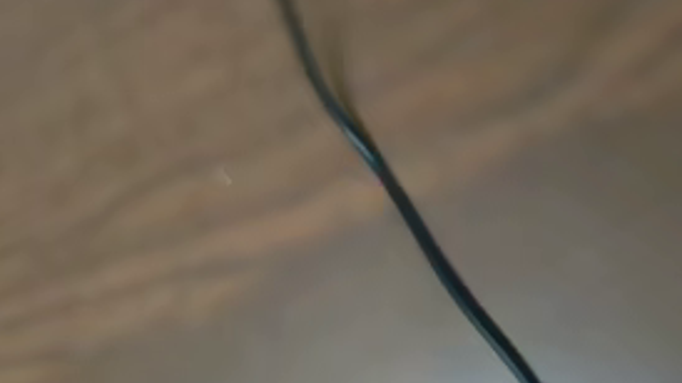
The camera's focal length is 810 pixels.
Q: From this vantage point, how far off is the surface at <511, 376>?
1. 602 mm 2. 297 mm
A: 2
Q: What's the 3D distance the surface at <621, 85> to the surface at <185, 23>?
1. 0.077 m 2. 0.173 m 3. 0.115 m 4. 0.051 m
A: 2
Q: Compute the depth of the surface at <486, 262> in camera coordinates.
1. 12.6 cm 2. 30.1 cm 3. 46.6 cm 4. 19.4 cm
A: 2
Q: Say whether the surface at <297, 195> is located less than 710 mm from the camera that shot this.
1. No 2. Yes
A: 2
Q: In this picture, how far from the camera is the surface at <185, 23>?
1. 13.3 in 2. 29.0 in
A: 1
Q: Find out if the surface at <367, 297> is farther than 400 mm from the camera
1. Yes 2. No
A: 2
